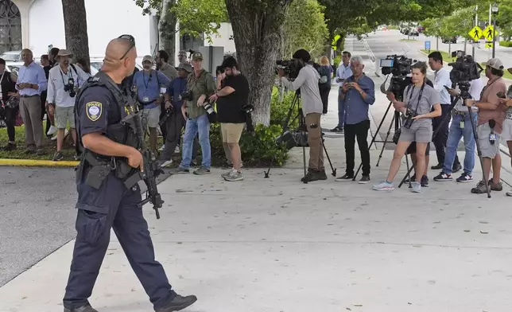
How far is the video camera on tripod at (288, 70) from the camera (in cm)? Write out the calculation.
Edge pixels: (276, 66), (303, 66)
Real span ≈ 37.1 cm
Apparent span = 303 - 276 = 27 px
Focal length ≈ 690 px
Depth = focal length × real span / apparent span = 690 × 37.1 / 27 = 948.1 cm
